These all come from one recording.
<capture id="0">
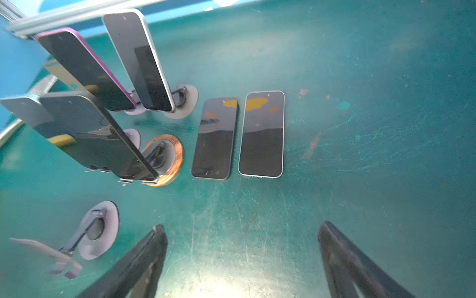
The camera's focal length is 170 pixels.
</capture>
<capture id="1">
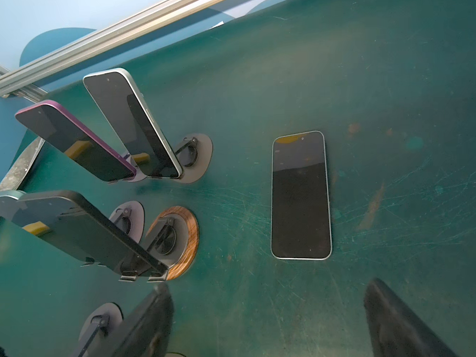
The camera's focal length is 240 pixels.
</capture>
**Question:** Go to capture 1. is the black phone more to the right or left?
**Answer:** left

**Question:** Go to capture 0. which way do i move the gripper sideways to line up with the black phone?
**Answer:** left

